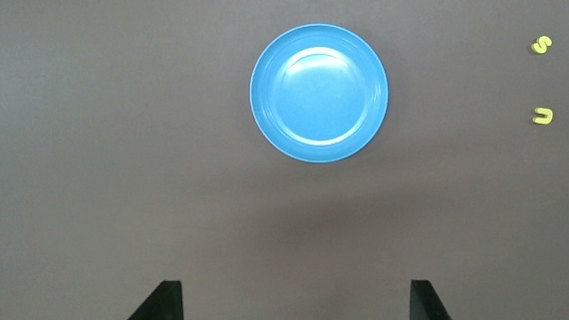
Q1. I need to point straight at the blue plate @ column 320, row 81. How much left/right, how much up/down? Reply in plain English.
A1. Aligning the claw with the blue plate @ column 320, row 81 in the gripper's frame takes 0.7 cm to the right and 11.7 cm up.

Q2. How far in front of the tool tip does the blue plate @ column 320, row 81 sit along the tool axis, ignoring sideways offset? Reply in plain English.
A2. The approach depth from the fingertips to the blue plate @ column 320, row 81 is about 41.2 cm.

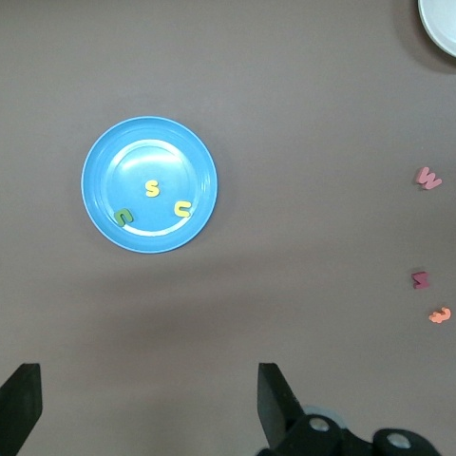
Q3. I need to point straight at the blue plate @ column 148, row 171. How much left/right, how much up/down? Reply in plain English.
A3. Aligning the claw with the blue plate @ column 148, row 171 in the gripper's frame takes 2.8 cm to the left and 11.8 cm up.

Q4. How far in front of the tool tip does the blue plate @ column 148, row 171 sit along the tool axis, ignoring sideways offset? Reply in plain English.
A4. The approach depth from the fingertips to the blue plate @ column 148, row 171 is about 39.5 cm.

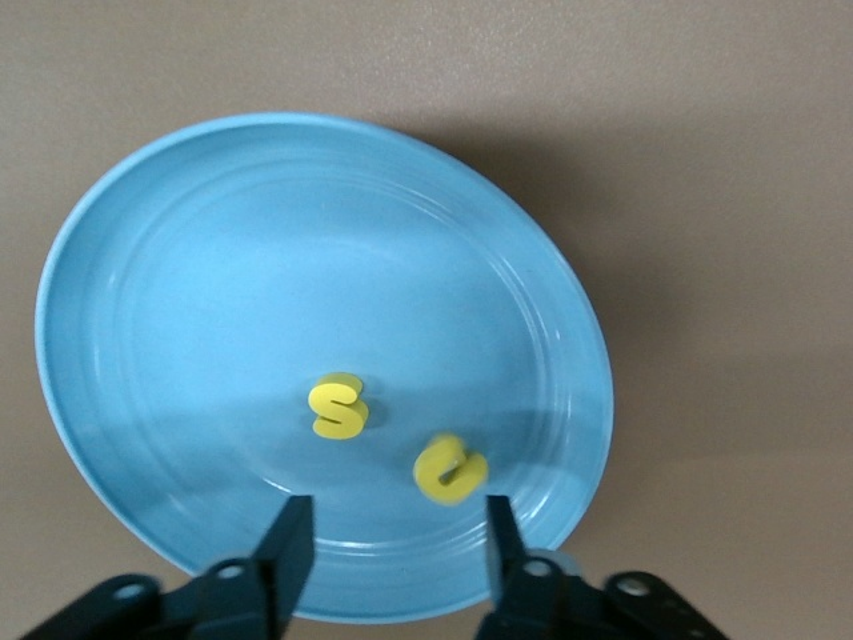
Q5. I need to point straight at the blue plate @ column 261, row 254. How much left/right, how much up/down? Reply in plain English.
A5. Aligning the claw with the blue plate @ column 261, row 254 in the gripper's frame takes 4.6 cm to the left and 8.5 cm up.

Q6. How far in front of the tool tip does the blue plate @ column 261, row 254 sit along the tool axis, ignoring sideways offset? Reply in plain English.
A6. The approach depth from the fingertips to the blue plate @ column 261, row 254 is about 1.5 cm.

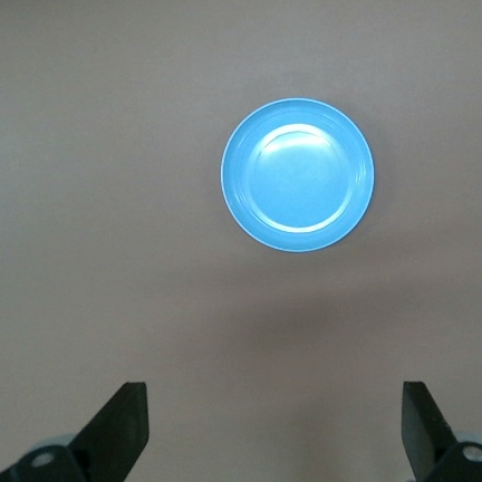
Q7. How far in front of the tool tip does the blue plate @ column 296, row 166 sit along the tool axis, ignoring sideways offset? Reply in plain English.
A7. The approach depth from the fingertips to the blue plate @ column 296, row 166 is about 41.9 cm.

